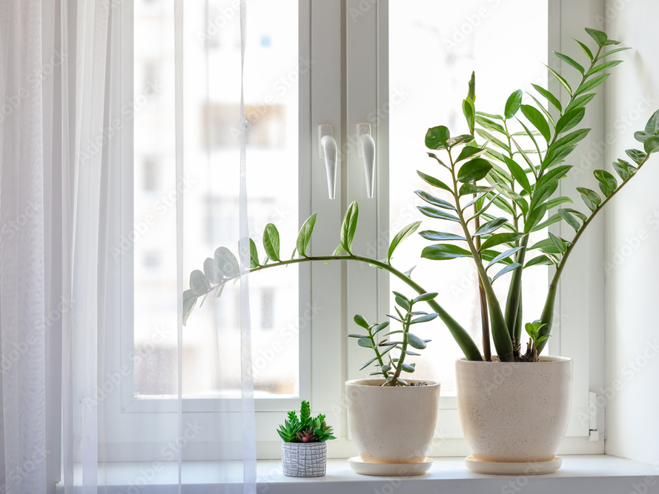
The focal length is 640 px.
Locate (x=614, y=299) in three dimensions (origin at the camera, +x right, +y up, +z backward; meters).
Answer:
(0.60, -0.11, -1.38)

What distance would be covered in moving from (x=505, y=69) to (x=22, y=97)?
3.14ft

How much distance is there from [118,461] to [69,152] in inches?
20.2

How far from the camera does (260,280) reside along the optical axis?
1298mm

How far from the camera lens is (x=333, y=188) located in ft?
4.27

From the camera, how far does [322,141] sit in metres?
1.30

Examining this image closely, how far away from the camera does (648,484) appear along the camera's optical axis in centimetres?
119

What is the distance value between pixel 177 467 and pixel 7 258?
0.44 m

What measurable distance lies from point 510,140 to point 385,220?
0.29 metres

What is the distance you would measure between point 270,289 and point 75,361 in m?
0.42

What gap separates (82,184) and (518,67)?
0.93 m

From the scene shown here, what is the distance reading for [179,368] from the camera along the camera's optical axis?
40.2 inches

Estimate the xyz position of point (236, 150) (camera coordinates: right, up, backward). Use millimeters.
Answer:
(-155, 159, -1061)

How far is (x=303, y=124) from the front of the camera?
133 cm

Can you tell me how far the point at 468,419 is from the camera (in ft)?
3.92

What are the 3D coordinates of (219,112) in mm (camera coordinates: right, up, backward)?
(-183, 223, -1060)

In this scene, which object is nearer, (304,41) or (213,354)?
(213,354)

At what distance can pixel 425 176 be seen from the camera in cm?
113

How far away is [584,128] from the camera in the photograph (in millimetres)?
1390

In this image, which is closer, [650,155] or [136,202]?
[136,202]

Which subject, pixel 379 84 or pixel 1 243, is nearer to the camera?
pixel 1 243
